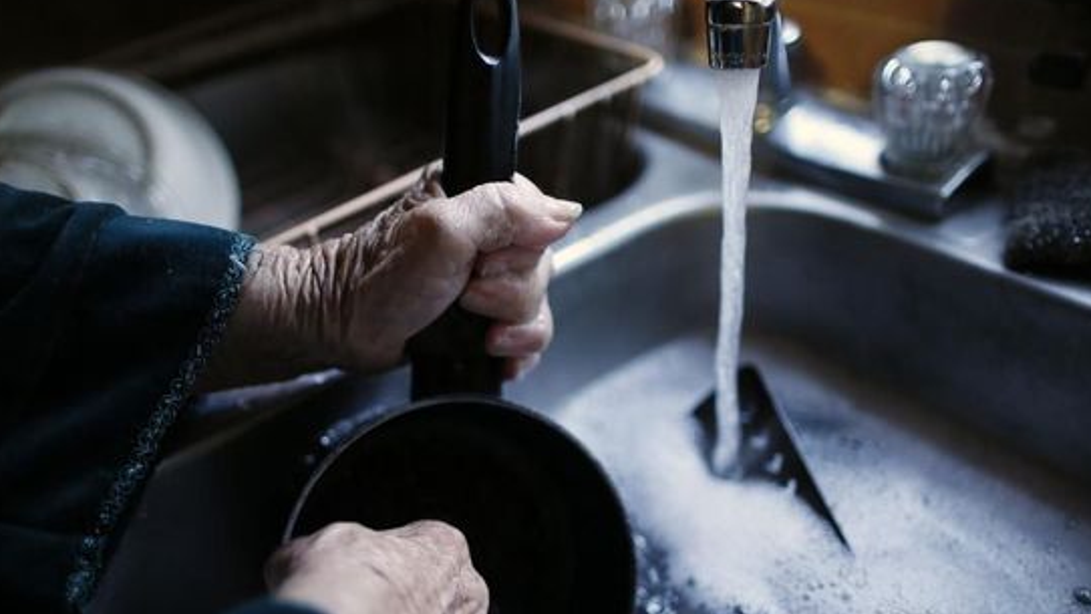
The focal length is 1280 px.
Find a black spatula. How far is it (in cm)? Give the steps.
Pixel: (767, 443)
Endpoints: (713, 393), (848, 548)
Span in pixels = sqrt((848 - 713)**2 + (548 - 393)**2) = 206 px
Actual span ~ 10.3 cm
Depth = focal length * actual span / span in pixels = 1280 * 10.3 / 206 = 64.0 cm
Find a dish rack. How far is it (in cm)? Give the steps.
Pixel: (383, 101)
Endpoints: (97, 61), (637, 109)
Span in pixels = sqrt((637 - 97)**2 + (109 - 61)**2) = 542 px
Actual span ~ 36.0 cm
Depth = focal length * actual span / span in pixels = 1280 * 36.0 / 542 = 85.0 cm
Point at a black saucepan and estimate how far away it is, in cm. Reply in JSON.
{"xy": [492, 437], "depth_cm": 54.6}
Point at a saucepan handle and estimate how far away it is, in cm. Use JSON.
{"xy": [476, 166], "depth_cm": 50.1}
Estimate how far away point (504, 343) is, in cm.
53.8
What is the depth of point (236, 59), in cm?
83.0
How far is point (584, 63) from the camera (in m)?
0.715
